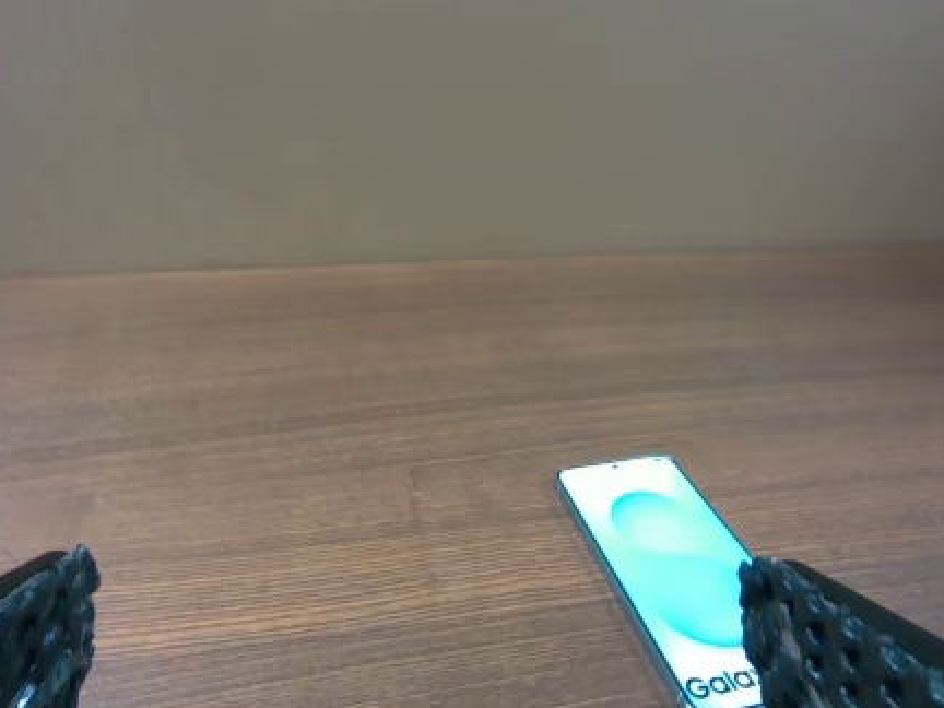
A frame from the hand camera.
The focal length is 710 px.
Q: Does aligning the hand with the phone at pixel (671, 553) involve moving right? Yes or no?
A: yes
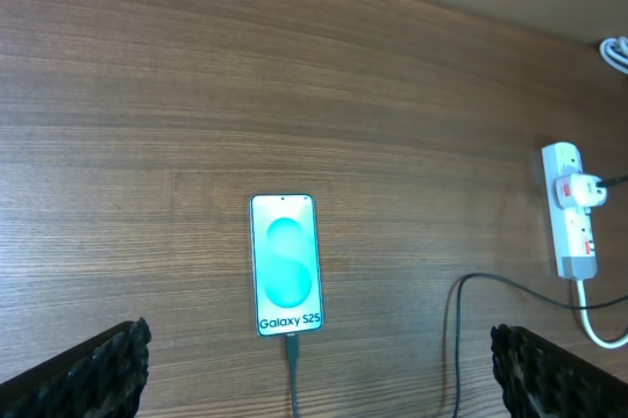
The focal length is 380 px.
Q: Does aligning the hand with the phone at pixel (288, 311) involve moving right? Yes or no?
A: no
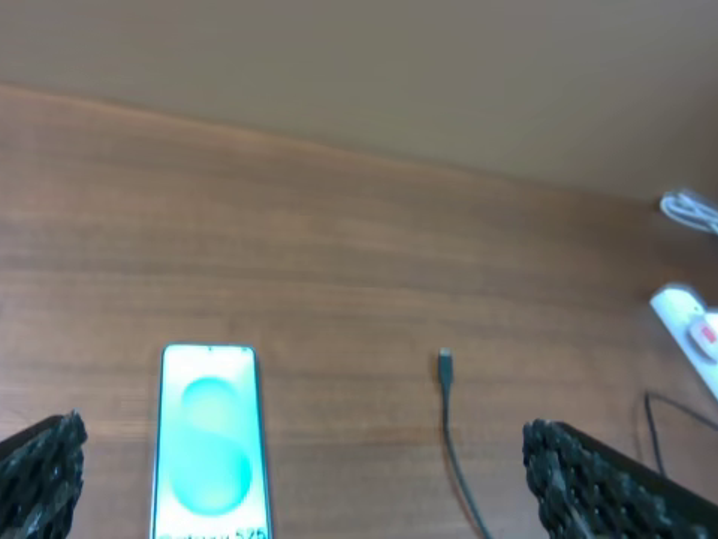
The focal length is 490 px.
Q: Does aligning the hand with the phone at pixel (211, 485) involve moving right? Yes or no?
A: no
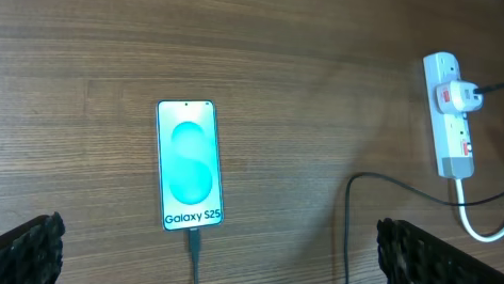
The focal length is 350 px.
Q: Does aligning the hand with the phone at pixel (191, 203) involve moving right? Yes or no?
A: no
